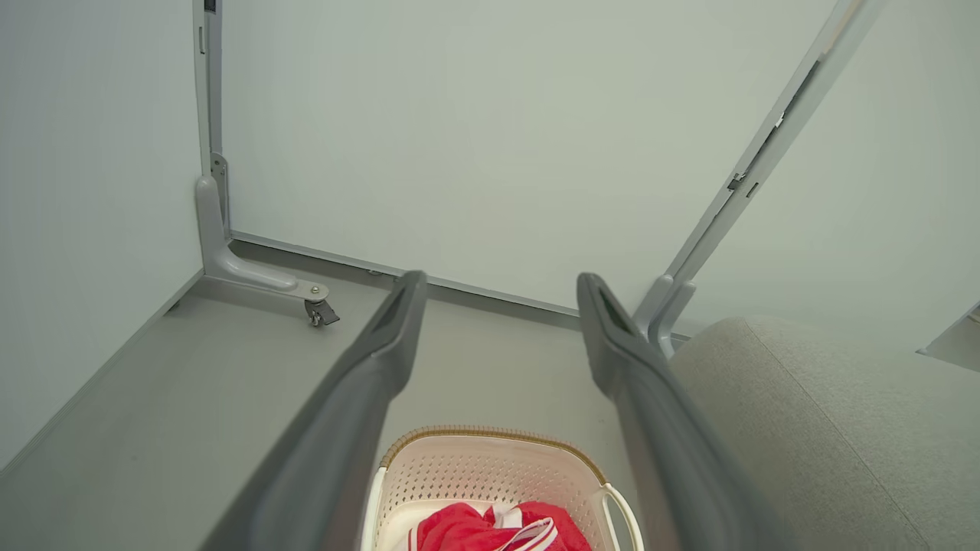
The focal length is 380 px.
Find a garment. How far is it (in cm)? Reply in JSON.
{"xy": [532, 526], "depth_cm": 43.4}
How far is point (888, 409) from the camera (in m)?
0.46
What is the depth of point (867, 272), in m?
0.92
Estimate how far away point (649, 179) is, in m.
0.75
